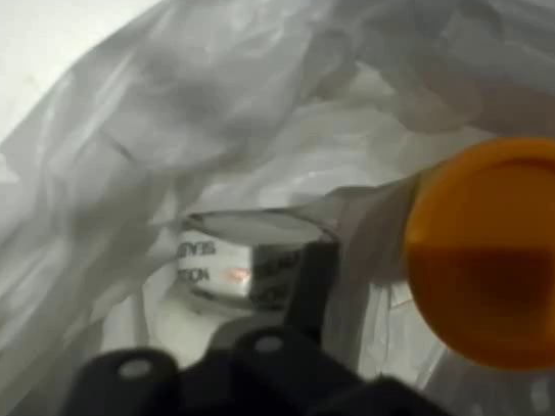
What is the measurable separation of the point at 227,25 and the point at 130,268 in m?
0.071

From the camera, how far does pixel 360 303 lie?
20.9 centimetres

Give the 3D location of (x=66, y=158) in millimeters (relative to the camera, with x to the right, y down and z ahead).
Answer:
(-38, -9, 146)

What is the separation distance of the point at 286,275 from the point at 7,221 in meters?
0.058

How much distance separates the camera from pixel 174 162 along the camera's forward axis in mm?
145

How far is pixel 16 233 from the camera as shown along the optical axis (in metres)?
0.154

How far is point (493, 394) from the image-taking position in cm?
21.4

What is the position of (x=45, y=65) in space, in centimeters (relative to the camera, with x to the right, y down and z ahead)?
(-5.9, -3.7, 20.5)

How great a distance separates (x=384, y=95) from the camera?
0.537 feet

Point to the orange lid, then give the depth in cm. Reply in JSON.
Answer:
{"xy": [526, 253], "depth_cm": 15.4}

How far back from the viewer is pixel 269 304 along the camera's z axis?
0.173 metres

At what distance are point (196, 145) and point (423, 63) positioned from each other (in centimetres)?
4.6

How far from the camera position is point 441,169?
0.502ft

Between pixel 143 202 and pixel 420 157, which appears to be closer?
pixel 143 202

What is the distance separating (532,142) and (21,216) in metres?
0.100

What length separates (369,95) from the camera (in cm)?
16.5

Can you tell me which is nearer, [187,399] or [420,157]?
[187,399]

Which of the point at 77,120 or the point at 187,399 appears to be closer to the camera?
the point at 187,399
